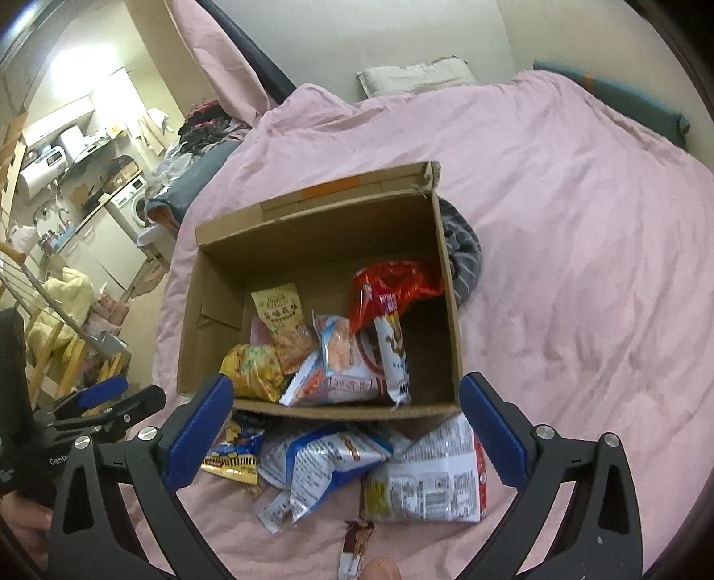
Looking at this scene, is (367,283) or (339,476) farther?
(367,283)

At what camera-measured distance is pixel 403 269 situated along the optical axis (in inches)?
9.71

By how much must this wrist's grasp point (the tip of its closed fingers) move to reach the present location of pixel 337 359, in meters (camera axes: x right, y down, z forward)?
(-0.009, 0.018, 0.107)

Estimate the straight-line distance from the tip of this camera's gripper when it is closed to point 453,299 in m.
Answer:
0.10

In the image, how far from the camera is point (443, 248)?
20.0 cm

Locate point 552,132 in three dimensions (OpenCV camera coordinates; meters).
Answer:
(0.533, -0.426, 0.463)

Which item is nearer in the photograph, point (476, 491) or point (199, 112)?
point (476, 491)

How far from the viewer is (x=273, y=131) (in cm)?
77.0

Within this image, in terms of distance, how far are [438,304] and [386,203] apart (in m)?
0.12

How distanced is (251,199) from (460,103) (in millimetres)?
750

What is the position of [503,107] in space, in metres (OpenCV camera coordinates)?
(0.509, -0.613, 0.625)

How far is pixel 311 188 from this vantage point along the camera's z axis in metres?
0.42

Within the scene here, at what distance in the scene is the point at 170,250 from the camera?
0.88 m

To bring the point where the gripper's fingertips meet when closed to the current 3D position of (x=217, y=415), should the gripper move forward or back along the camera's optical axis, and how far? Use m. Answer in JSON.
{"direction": "back", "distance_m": 0.042}

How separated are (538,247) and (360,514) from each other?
0.37m

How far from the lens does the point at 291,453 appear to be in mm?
200

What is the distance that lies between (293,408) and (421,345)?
14.1 centimetres

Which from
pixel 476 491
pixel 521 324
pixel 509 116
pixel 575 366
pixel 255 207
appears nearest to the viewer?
pixel 476 491

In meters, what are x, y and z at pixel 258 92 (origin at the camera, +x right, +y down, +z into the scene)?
(-0.366, -0.845, 0.864)

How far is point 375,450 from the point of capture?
0.613 feet

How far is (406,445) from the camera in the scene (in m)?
0.19

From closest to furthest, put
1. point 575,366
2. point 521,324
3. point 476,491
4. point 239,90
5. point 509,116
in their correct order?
point 476,491, point 575,366, point 521,324, point 509,116, point 239,90

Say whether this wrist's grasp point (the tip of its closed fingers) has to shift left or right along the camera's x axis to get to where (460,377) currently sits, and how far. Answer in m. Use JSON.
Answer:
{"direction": "right", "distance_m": 0.075}

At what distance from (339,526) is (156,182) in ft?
3.52

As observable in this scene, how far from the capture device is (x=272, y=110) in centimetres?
78.1

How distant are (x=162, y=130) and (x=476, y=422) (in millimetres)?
3383

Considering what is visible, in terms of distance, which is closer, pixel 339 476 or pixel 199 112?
pixel 339 476
